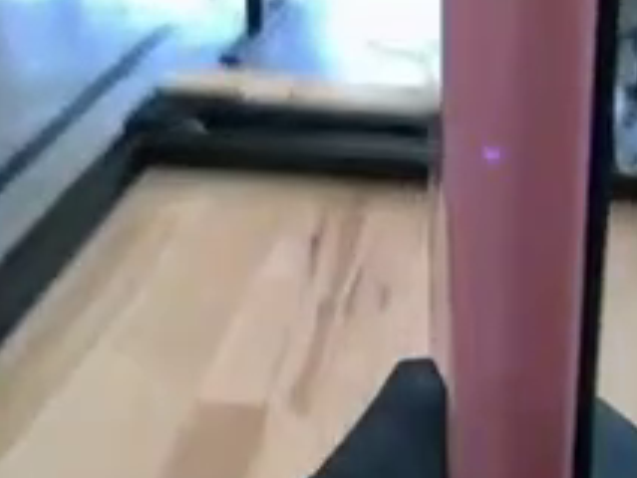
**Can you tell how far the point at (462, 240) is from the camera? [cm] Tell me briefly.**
The point at (462, 240) lies at roughly 6.9 cm from the camera.

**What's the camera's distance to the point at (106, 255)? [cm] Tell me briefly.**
The estimated depth of the point at (106, 255) from the camera is 50.1 cm.

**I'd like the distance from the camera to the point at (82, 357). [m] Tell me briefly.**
The distance between the lens and the point at (82, 357) is 0.426 m.

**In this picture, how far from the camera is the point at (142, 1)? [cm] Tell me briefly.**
The distance from the camera to the point at (142, 1) is 383.0 cm.

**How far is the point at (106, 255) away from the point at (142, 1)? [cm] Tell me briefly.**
Straight-line distance, the point at (106, 255) to the point at (142, 1): 350.2 cm.

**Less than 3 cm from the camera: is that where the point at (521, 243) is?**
No

